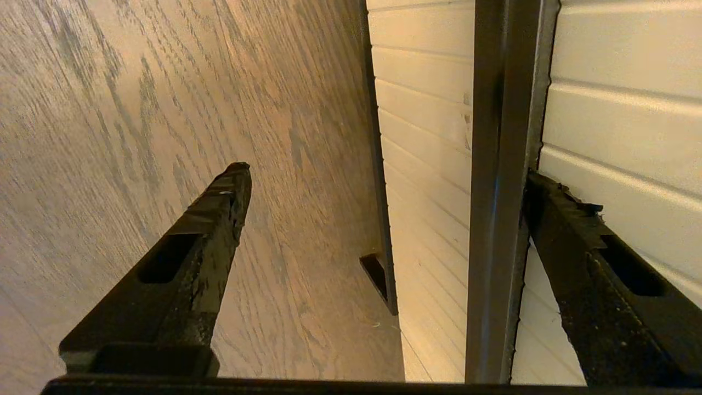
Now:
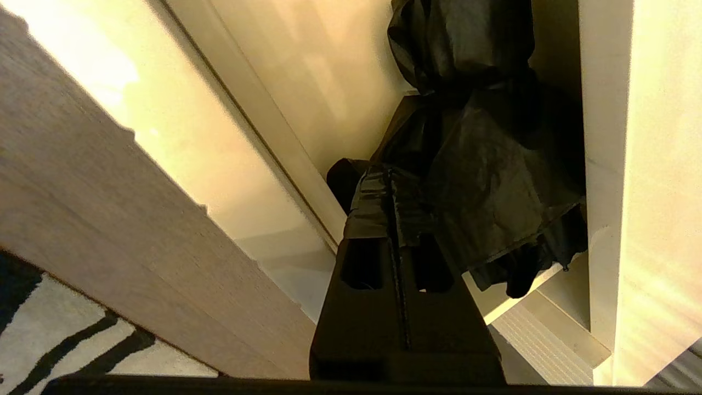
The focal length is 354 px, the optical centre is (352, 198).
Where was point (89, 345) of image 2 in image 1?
out of view
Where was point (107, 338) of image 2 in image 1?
out of view
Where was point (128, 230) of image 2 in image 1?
[43, 294]
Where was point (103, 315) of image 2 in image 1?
out of view
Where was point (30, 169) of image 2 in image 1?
out of view
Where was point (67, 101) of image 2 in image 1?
[33, 115]
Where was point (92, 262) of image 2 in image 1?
out of view
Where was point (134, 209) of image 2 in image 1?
[65, 269]
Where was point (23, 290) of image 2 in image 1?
out of view
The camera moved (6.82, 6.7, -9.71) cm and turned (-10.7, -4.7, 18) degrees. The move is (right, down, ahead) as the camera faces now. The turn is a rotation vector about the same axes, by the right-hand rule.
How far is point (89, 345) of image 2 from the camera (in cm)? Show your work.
Match in image 1: out of view, so can't triangulate
Depth by eye ≈ 52.2 cm
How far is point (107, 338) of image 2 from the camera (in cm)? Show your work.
Match in image 1: out of view, so can't triangulate
Depth by eye ≈ 53.1 cm
